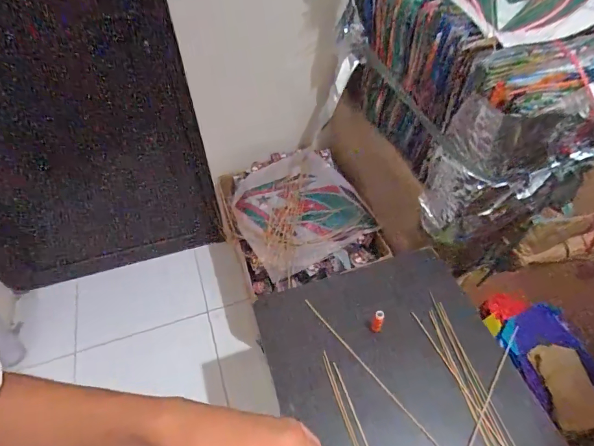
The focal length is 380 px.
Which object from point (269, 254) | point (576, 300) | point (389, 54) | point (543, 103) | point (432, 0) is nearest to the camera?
point (543, 103)

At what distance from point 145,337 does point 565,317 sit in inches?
60.72

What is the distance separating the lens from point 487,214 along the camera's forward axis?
0.857 metres

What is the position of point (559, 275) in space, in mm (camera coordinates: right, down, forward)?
(903, 180, 1317)

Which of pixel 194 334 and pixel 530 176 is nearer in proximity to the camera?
pixel 530 176

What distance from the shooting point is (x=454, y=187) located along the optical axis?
2.788ft

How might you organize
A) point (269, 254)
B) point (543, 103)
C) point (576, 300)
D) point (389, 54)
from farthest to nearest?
point (576, 300) → point (269, 254) → point (389, 54) → point (543, 103)

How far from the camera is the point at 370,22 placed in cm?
99.7

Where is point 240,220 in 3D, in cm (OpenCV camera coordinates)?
(-18.0, -0.9, 122.6)

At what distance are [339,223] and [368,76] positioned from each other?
1.437 feet

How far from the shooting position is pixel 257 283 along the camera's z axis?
116.2cm

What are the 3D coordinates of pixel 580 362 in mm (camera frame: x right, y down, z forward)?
(982, 484, 1324)

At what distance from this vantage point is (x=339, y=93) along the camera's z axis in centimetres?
109.3

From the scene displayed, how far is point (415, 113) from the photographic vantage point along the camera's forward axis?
3.077 feet

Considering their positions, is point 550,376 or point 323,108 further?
point 550,376

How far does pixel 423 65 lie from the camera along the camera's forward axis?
33.55 inches

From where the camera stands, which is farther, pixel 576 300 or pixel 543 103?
pixel 576 300

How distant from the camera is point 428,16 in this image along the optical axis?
776mm

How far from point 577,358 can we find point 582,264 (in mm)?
340

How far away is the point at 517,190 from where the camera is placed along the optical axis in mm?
807

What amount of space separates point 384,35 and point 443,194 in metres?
0.417

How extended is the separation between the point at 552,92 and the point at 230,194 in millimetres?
1017

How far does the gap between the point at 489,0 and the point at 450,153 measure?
0.294 meters
